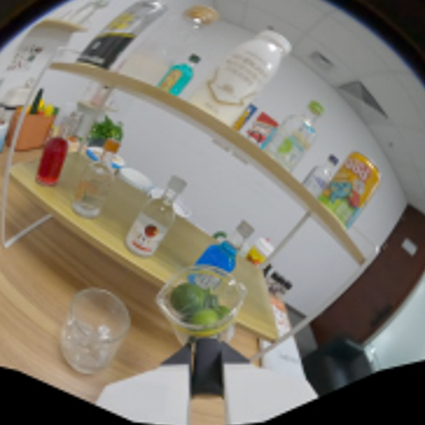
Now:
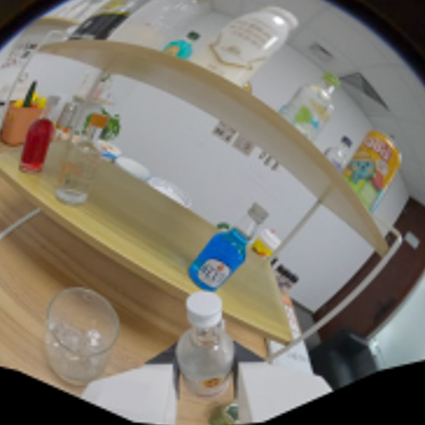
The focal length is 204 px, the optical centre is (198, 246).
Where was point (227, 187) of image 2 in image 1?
[226, 195]
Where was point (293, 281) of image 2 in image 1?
[286, 287]
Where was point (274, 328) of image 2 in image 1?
[261, 327]
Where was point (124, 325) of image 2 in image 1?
[128, 324]
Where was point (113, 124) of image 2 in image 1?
[115, 132]
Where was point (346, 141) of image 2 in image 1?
[333, 159]
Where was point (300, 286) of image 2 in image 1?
[293, 292]
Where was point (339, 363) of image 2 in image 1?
[335, 367]
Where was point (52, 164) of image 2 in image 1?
[67, 180]
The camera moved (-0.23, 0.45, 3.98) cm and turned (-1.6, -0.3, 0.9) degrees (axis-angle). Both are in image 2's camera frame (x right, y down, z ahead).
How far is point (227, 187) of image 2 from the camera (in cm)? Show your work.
In image 1: (226, 195)
Lens distortion: small
Corrected for the turn = (226, 195) rotated by (1.6, 0.3, -0.9) degrees = (226, 188)
Disparity in x = 226 − 227 = -1 px, too small to triangulate
Depth ≈ 194.2 cm
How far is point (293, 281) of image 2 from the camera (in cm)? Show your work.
In image 1: (286, 287)
Lens distortion: too large to triangulate
Depth ≈ 71.0 cm
